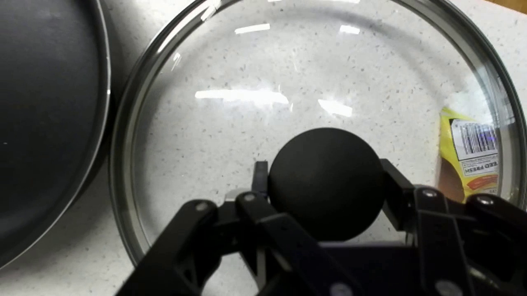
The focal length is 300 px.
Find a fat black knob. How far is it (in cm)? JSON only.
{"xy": [327, 181], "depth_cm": 14.6}
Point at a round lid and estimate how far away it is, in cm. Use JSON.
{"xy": [263, 119], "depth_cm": 24.3}
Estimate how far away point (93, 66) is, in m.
0.23
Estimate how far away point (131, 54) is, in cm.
23.2
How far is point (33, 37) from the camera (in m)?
0.22
